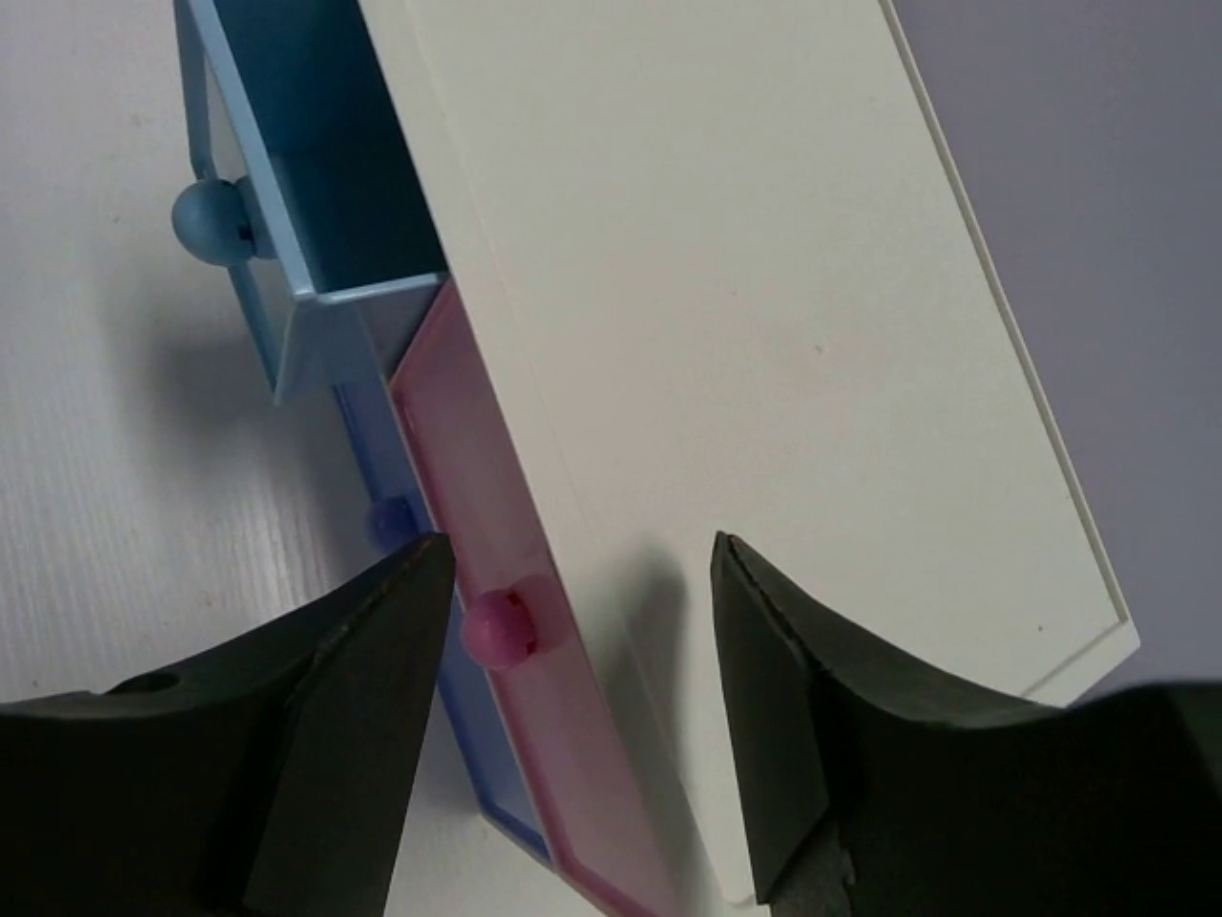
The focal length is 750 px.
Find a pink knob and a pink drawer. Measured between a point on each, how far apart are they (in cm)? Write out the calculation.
Pink knob: pixel (499, 631), depth ≈ 17.4 cm
Pink drawer: pixel (554, 707), depth ≈ 18.0 cm
Offset in the image plane ≈ 2.3 cm
Depth offset = 18.0 - 17.4 = 0.6 cm
Straight-line distance = √(offset in the image plane² + depth offset²) = √(2.3² + 0.6²) = 2.4 cm
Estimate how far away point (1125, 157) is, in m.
0.371
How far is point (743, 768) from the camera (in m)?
0.117
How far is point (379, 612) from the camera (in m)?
0.103
